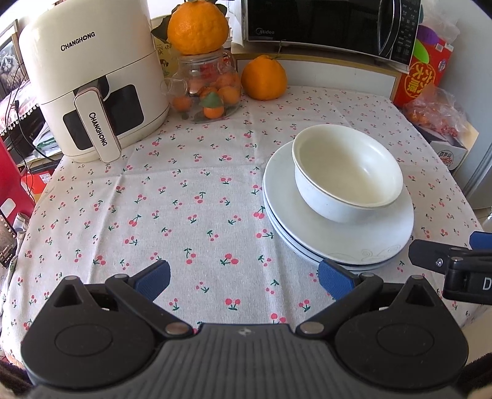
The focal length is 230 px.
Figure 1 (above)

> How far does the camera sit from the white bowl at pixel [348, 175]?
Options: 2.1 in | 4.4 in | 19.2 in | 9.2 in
9.2 in
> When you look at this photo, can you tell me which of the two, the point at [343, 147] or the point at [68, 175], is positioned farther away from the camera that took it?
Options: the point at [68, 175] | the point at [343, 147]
the point at [68, 175]
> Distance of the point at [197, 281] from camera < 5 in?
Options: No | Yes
No
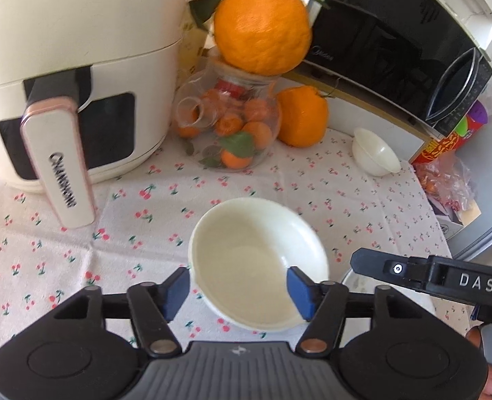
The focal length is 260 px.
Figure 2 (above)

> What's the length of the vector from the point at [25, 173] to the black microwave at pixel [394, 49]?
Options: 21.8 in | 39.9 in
21.8 in
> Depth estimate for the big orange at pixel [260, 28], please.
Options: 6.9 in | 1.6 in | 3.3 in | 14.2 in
6.9 in
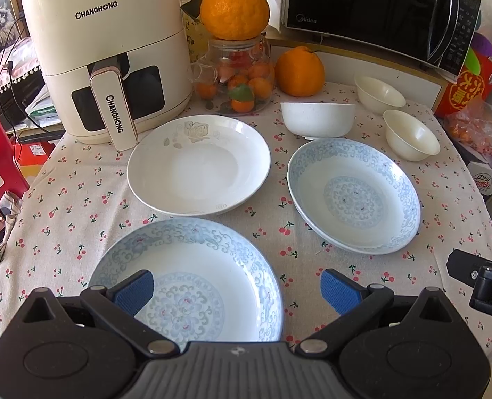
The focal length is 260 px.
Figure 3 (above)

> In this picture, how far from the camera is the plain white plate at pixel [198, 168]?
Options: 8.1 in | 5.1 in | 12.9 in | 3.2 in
12.9 in
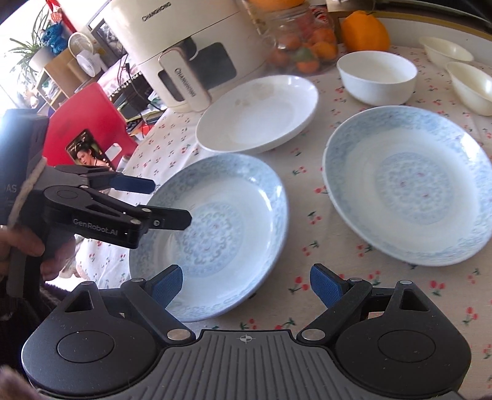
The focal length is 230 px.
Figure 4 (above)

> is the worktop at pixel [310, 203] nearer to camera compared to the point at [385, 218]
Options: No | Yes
No
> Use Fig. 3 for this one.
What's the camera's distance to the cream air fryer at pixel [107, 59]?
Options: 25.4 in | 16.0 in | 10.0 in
10.0 in
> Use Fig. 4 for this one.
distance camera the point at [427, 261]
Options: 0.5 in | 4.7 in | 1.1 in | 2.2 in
4.7 in
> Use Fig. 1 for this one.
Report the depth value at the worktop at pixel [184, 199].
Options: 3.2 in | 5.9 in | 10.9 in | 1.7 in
10.9 in
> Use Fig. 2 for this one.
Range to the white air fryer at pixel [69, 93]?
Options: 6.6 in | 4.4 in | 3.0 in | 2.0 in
4.4 in
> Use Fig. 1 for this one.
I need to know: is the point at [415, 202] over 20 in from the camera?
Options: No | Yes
No
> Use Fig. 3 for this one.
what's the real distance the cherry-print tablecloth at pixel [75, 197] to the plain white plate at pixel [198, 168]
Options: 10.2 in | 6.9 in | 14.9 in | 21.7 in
6.9 in
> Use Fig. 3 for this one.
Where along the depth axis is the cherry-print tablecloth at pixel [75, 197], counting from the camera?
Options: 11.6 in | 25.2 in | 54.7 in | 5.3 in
11.6 in
